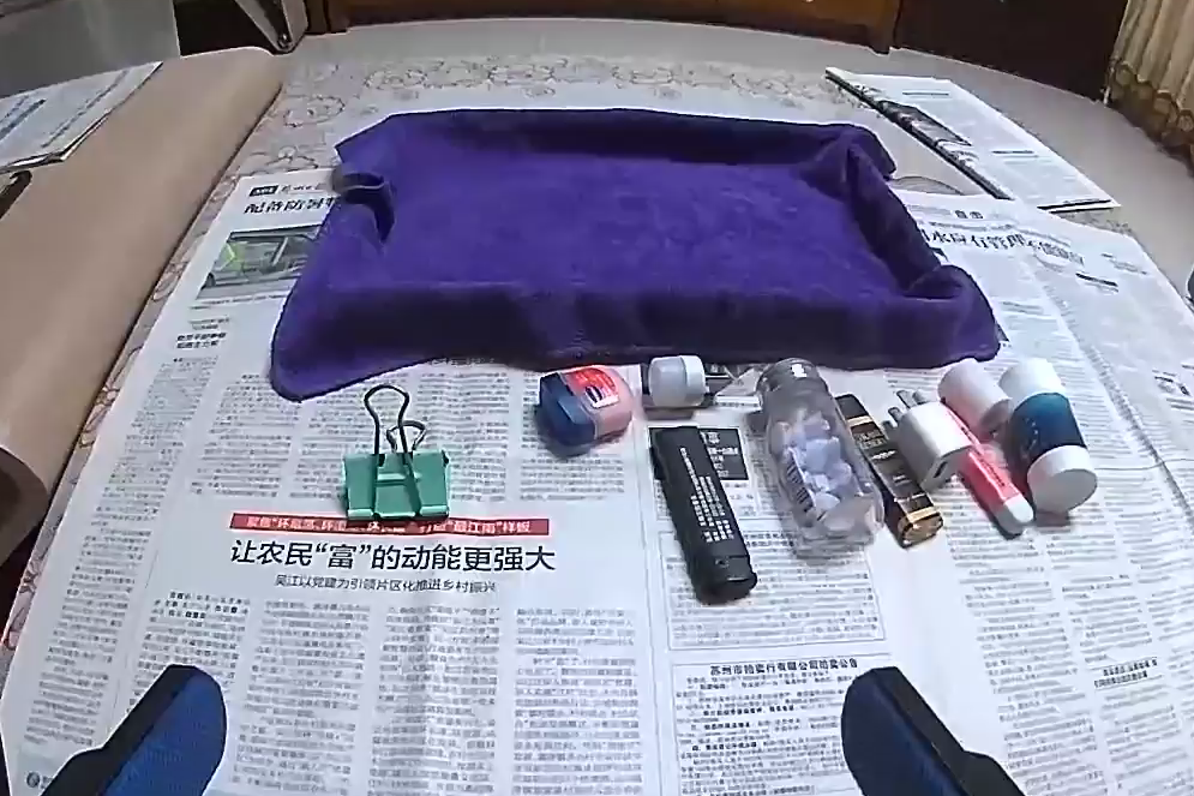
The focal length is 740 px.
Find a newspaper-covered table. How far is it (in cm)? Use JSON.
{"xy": [429, 710], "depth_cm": 24.7}
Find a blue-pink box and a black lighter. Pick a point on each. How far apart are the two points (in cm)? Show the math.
Blue-pink box: pixel (581, 410), depth ≈ 31.2 cm
Black lighter: pixel (705, 518), depth ≈ 28.7 cm
Difference across the image ≈ 6.5 cm
Depth difference = 31.2 - 28.7 = 2.5 cm
Straight-line distance = √(difference across the image² + depth difference²) = √(6.5² + 2.5²) = 7.0 cm
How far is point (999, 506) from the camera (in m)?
0.293
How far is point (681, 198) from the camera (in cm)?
45.2
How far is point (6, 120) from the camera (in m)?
0.519
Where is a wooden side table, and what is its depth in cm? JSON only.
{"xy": [45, 301], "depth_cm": 33.5}
